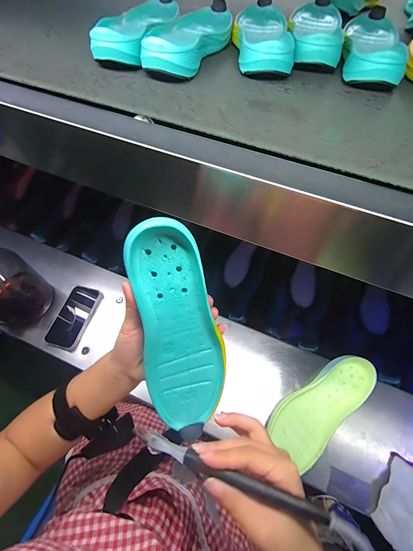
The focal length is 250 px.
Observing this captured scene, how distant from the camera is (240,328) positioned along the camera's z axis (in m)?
0.594

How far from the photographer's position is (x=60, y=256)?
2.184ft

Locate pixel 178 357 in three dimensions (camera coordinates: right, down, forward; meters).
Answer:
(-0.031, 0.090, 0.272)

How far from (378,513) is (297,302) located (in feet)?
1.408

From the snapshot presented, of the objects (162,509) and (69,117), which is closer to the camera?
(69,117)

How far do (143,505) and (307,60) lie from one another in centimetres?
65.8

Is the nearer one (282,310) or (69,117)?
(69,117)

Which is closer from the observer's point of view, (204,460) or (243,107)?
(204,460)

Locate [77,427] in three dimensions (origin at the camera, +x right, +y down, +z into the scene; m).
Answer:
(-0.154, 0.181, 0.296)

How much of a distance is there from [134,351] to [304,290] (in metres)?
0.546

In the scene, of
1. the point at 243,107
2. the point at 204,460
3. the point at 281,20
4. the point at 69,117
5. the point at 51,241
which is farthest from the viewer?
the point at 51,241

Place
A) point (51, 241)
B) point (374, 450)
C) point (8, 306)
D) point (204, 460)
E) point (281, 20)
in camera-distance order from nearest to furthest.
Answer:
point (204, 460)
point (281, 20)
point (374, 450)
point (8, 306)
point (51, 241)

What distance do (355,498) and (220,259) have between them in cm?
56.0

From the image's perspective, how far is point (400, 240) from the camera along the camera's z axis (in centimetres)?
57.0

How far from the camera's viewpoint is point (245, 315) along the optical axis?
674 millimetres

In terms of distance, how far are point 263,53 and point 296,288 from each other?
0.526 metres

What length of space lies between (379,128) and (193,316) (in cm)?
32.3

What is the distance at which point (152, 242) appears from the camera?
243mm

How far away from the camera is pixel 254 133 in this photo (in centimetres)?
28.9

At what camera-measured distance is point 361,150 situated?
0.278 metres

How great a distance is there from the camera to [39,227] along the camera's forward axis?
81.4cm

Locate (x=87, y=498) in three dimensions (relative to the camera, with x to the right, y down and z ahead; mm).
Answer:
(-171, 319, 355)

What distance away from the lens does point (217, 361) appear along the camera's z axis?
0.913 feet
